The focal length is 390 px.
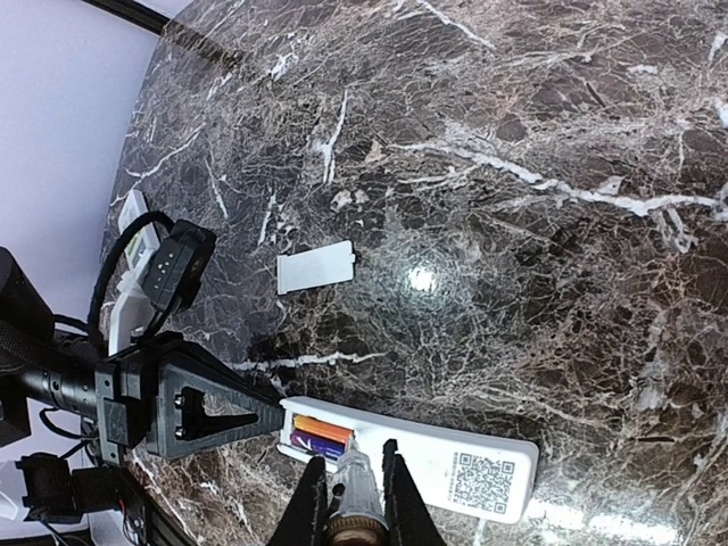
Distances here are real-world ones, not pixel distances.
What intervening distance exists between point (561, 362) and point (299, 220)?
0.18 metres

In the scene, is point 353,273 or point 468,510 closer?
point 468,510

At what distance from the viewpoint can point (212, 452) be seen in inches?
11.56

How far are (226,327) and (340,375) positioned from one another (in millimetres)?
119

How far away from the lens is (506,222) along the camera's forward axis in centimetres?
17.8

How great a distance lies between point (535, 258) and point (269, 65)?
287mm

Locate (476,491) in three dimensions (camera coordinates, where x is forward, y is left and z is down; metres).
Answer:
(0.147, -0.054, 0.096)

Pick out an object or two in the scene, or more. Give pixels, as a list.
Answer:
- clear-handled screwdriver (358, 484)

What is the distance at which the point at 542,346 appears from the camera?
0.16 m

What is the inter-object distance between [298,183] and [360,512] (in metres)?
0.23

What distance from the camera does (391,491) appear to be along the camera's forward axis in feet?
0.23

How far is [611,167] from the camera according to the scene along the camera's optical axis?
5.86 inches

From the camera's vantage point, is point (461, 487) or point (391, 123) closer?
point (461, 487)

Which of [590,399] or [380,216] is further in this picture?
[380,216]

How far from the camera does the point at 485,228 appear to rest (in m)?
0.18

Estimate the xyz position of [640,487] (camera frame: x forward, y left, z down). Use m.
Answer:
(0.121, -0.126, 0.094)

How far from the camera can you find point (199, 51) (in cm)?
42.3

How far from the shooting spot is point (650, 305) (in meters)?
0.13
